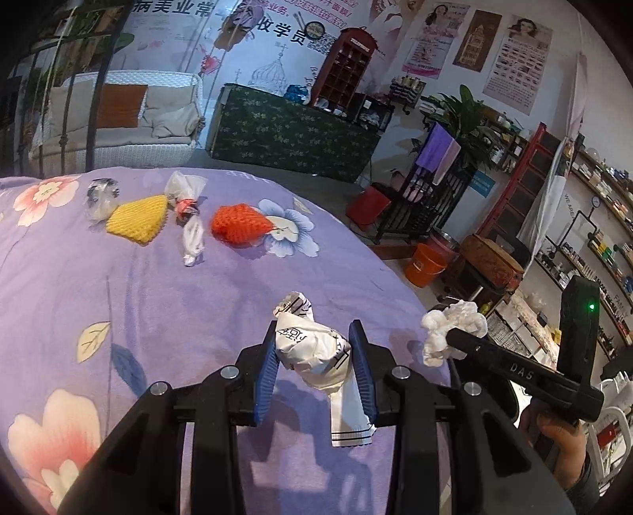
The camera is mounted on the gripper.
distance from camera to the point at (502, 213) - 162 centimeters.
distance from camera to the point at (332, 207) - 198 centimeters.
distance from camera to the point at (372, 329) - 28 centimeters.
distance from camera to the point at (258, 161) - 215 centimeters.
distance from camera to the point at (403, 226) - 187 centimeters.
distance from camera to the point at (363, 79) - 236 centimeters.
